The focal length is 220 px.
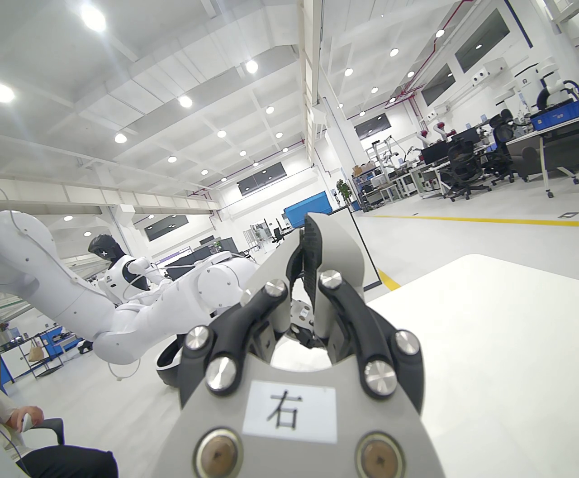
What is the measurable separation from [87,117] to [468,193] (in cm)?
667.5

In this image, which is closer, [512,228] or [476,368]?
[476,368]

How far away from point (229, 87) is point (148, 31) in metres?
1.678

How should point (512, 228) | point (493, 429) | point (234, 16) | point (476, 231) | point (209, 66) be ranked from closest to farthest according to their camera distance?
point (493, 429), point (512, 228), point (476, 231), point (234, 16), point (209, 66)

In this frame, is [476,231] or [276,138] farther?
[276,138]

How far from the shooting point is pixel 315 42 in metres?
3.543

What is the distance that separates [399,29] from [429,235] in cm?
525.6

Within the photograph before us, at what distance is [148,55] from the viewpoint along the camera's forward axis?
10.267 feet

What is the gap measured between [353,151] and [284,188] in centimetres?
242.1

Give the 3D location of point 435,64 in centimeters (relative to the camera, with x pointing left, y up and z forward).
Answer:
(-456.5, 510.7, 639.3)

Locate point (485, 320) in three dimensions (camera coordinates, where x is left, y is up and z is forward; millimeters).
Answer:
(-325, -156, 336)

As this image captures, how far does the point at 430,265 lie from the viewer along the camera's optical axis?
6.925 feet

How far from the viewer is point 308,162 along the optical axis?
7.166 meters

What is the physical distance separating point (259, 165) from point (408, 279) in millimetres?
6128

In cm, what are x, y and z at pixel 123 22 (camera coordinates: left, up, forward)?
(229.4, 279.0, 259.9)

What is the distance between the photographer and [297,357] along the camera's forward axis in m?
0.496

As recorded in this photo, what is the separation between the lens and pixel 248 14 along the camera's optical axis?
306.6 cm

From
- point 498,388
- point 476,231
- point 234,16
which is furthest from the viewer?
point 234,16

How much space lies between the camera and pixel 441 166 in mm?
4070

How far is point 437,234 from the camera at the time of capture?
2748mm

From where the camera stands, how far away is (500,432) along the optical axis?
7.33 inches

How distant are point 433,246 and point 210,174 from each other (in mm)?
6635

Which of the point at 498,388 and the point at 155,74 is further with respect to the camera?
the point at 155,74
